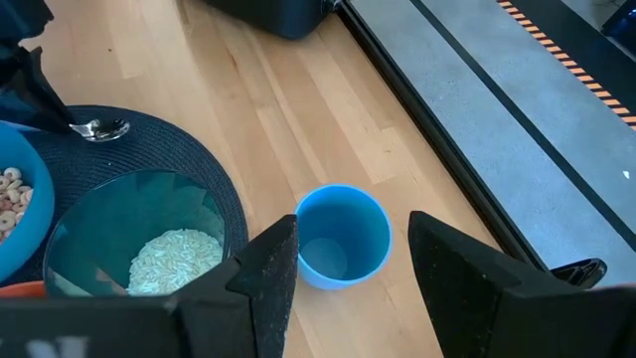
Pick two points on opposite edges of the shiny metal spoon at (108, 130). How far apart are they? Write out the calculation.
Actual span ≈ 5.4 cm
Opposite edges: (75, 130), (127, 130)
Span in pixels = 127 - 75 = 52 px
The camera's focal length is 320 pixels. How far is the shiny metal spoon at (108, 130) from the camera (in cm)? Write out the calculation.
Distance from the camera = focal length * actual span / span in pixels = 320 * 5.4 / 52 = 33.2 cm
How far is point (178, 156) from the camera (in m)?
0.369
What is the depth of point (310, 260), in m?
0.332
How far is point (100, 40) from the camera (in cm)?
44.1
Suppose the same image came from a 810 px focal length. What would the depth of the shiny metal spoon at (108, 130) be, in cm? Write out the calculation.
Distance from the camera = focal length * actual span / span in pixels = 810 * 5.4 / 52 = 84.1 cm
